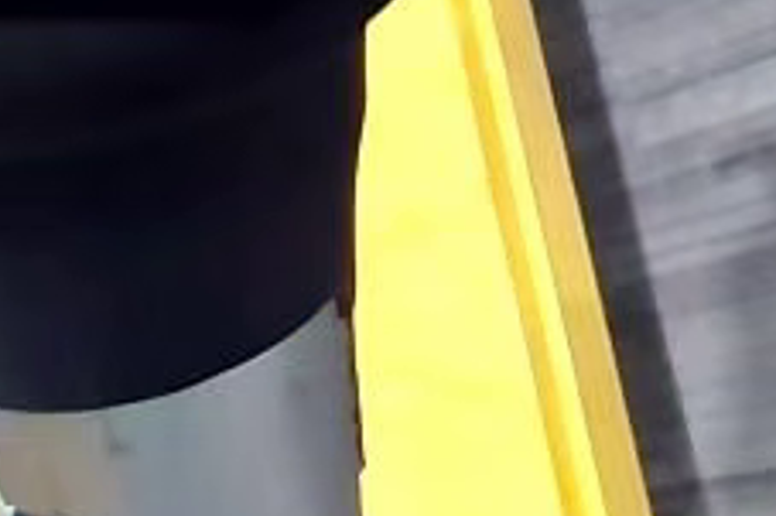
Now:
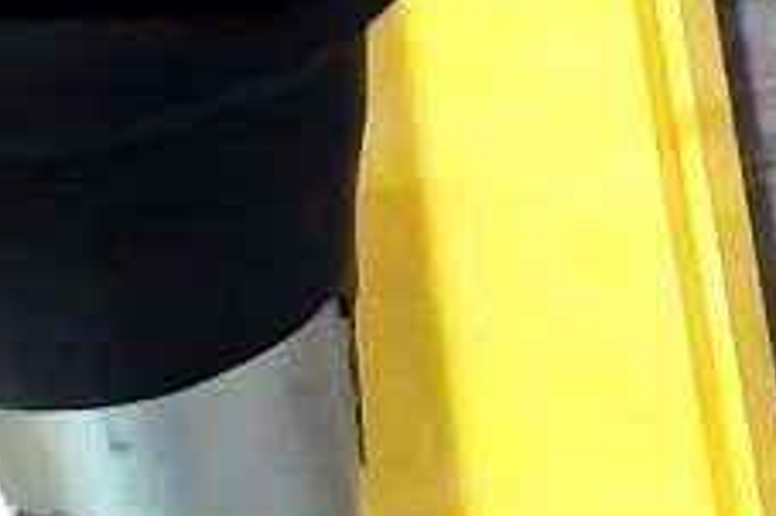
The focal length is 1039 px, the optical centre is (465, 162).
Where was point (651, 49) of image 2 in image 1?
[501, 183]
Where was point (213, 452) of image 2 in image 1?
on the gripper
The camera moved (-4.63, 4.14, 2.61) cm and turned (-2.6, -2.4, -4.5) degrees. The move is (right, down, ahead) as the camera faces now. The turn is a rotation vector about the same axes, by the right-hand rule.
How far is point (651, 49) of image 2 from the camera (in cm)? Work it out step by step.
In image 1: (501, 183)
Lens distortion: small
With the camera's turn undone = (501, 183) rotated by (2.6, 2.4, 4.5) degrees = (545, 140)
Parallax in x = 545 - 651 = -106 px
Pixels from centre = 545 - 465 = 80 px
Depth = (focal length * move right - pixels from centre * move ahead) / parallax = (1039 * (-4.63) - 80 * 2.61) / (-106) = (-4810.57 - 208.8) / (-106) = -5019.37 / (-106) = 47.4 cm
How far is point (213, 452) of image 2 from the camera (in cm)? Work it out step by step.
In image 1: it moves with the camera, so can't triangulate
Depth: about 6.3 cm
